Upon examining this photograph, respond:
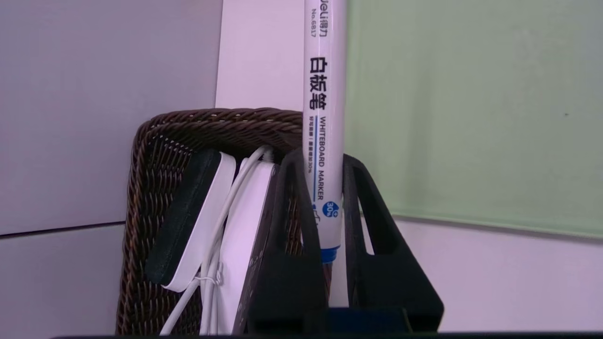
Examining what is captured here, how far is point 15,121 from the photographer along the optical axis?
0.210 metres

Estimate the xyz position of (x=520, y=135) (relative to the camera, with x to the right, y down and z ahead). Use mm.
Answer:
(171, -28, 234)

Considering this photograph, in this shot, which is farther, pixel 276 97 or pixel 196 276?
pixel 276 97

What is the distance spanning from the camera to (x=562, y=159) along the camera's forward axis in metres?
0.222

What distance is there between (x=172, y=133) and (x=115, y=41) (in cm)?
9.3

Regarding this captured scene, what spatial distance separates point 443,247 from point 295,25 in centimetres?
27.1

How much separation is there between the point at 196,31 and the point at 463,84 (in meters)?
0.285

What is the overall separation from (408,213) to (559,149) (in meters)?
0.120

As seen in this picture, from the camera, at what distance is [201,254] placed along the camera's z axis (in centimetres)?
26.3

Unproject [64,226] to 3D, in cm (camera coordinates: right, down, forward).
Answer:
(-18.9, 4.4, 23.9)

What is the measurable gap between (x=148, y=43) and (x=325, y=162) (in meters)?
0.243

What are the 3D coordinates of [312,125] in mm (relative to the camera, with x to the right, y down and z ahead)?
(6, -24, 156)

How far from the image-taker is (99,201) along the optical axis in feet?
0.863

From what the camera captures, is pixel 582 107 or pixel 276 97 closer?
pixel 582 107

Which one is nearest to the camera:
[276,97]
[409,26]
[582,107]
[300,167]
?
[300,167]

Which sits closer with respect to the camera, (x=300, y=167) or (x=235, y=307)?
(x=300, y=167)

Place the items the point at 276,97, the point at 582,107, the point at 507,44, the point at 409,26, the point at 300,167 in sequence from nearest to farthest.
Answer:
1. the point at 300,167
2. the point at 582,107
3. the point at 507,44
4. the point at 409,26
5. the point at 276,97

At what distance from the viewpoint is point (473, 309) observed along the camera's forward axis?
24.6 centimetres

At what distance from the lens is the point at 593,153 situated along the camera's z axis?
0.703ft

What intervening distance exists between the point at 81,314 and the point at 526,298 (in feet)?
1.183

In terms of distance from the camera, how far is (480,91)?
0.248 meters

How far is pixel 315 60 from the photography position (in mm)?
152

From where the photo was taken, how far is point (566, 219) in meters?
0.219
